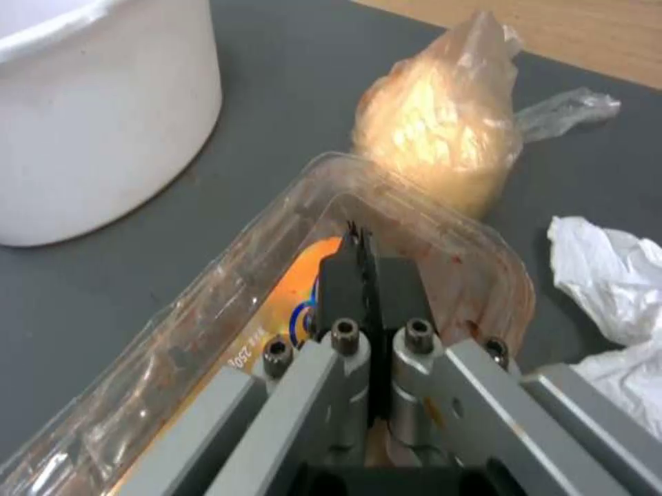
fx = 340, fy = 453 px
1. What distance separates the point at [633, 437] from the camera in cm? Format: JSON
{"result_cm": 6.1}
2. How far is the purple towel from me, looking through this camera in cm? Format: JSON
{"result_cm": null}
3. Does the small knotted bag lie farther from the camera than the point at [549, 58]? Format: JSON
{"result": false}
4. Where in the image do you see a crumpled white tissue, and how far from the camera (in cm)? Format: JSON
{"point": [613, 282], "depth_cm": 12.9}
5. Quick one: the point at [570, 133] nearer the lens than the point at [461, 325]? Format: JSON
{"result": false}
